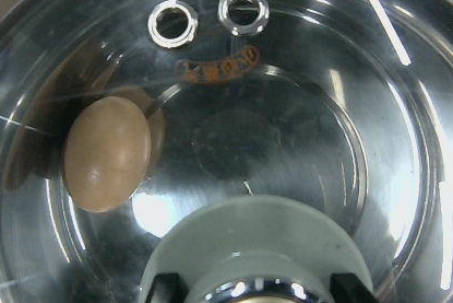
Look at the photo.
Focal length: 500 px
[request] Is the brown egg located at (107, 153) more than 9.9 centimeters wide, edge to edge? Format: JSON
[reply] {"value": false}
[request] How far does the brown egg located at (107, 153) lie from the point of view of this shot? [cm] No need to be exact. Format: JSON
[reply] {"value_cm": 24}
